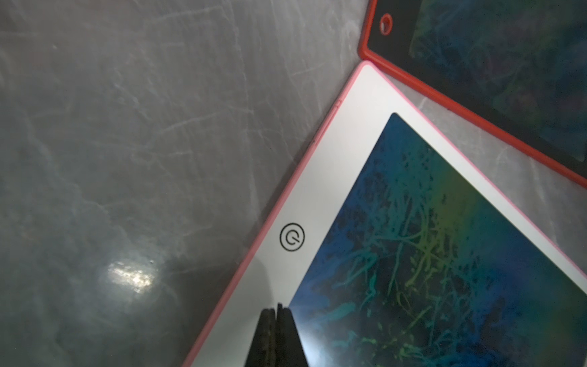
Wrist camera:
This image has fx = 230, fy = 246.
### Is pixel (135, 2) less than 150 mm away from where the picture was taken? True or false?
True.

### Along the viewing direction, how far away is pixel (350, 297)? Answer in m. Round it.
0.12 m.

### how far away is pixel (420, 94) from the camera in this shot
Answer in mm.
141 mm.

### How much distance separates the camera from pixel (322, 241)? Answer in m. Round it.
0.11 m.

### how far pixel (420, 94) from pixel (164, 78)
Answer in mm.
139 mm.

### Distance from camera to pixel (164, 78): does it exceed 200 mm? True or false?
False.

